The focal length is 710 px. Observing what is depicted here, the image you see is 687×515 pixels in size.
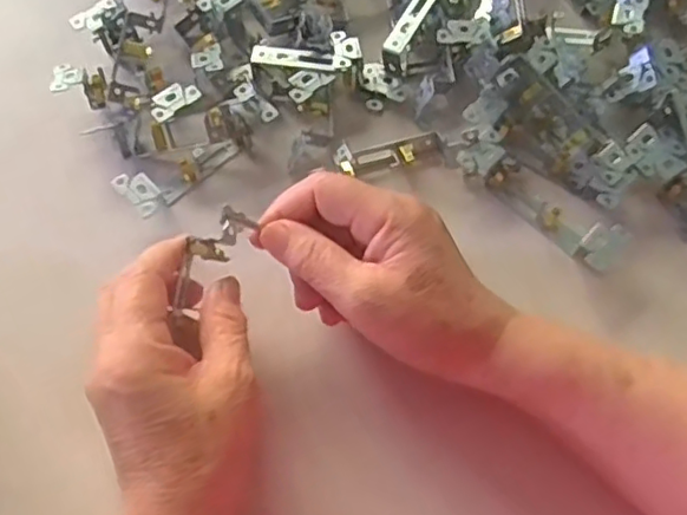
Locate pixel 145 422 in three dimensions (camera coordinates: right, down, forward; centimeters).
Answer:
(-8.8, 7.3, 31.6)

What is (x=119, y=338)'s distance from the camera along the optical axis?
32.6cm

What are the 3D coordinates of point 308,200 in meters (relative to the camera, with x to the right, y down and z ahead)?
(-0.018, -0.029, 0.361)

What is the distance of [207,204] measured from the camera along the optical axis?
0.444 m

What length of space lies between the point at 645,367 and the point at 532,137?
0.178 m

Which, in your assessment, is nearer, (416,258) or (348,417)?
(416,258)

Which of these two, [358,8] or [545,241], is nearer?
[545,241]

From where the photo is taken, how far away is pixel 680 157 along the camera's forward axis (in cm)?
42.5

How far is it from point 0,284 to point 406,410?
0.253m

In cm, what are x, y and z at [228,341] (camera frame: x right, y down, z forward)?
(-5.7, 4.2, 35.2)

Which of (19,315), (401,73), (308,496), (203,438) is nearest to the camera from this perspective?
(203,438)

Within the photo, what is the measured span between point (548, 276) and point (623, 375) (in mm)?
96

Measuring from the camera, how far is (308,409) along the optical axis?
1.288 feet

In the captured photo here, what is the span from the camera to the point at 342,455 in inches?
15.11

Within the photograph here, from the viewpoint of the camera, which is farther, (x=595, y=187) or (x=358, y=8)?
(x=358, y=8)

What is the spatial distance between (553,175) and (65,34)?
1.116ft

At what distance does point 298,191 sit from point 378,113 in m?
0.131

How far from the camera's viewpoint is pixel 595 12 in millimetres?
475

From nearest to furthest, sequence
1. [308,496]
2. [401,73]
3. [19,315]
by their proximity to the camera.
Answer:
[308,496]
[19,315]
[401,73]

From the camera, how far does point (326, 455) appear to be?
383 millimetres

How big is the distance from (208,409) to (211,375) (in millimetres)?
17

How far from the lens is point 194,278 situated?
0.404 meters

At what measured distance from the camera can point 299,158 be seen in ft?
1.490
